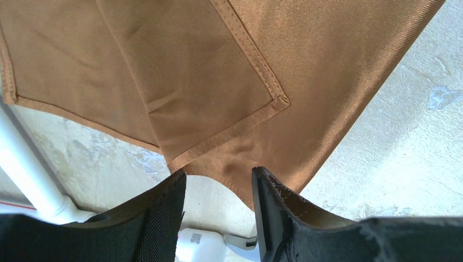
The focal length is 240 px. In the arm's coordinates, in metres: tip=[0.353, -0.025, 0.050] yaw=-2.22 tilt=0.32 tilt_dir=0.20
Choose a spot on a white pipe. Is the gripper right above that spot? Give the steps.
White pipe: at (19, 163)
Spot straight below the gripper: (235, 139)
Error right in the picture ≈ -0.202 m
Error up in the picture ≈ -0.047 m
Picture right, in the arm's axes = (cos(yaw), sin(yaw)) = (cos(-2.22), sin(-2.22)) = (-0.605, -0.797)
Picture up, in the arm's axes = (-sin(yaw), cos(yaw)) = (0.797, -0.605)
Move = error right × picture right + error up × picture up = -0.202 × (-0.605, -0.797) + (-0.047) × (0.797, -0.605) = (0.085, 0.189) m
Target = tip + move = (0.353, -0.025) + (0.085, 0.189) = (0.438, 0.164) m
Length of the move = √(0.085² + 0.189²) = 0.207 m
Lined up (within 0.02 m)? 0.207 ≥ 0.02, so no
